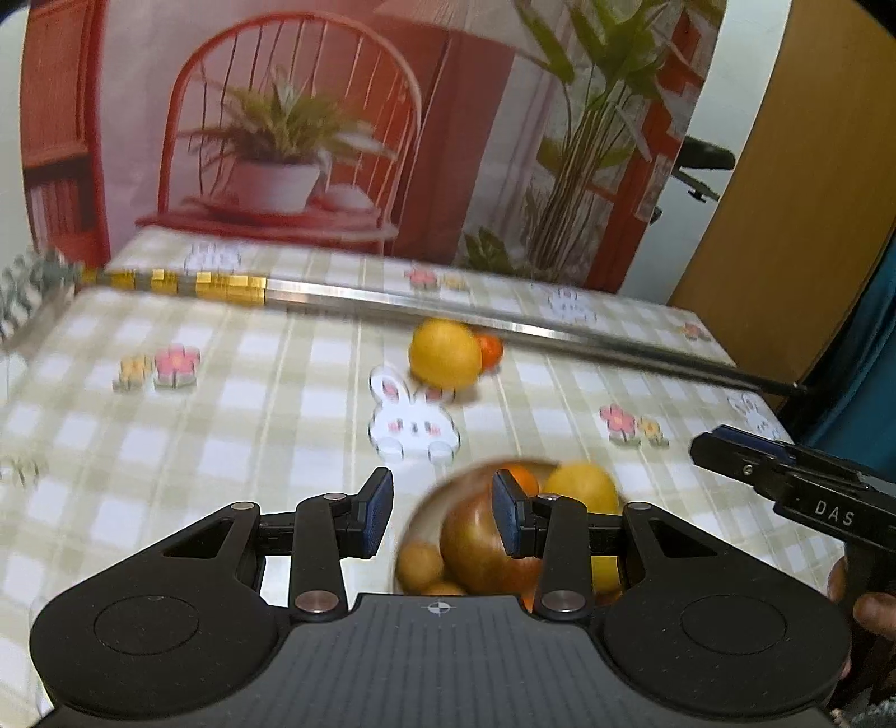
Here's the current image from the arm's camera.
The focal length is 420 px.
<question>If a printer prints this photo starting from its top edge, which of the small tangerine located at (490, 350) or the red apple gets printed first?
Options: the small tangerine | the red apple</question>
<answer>the small tangerine</answer>
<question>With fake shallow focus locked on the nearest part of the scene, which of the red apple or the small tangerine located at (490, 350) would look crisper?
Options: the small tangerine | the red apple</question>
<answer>the red apple</answer>
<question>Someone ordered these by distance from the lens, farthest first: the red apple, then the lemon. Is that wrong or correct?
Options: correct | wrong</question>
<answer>wrong</answer>
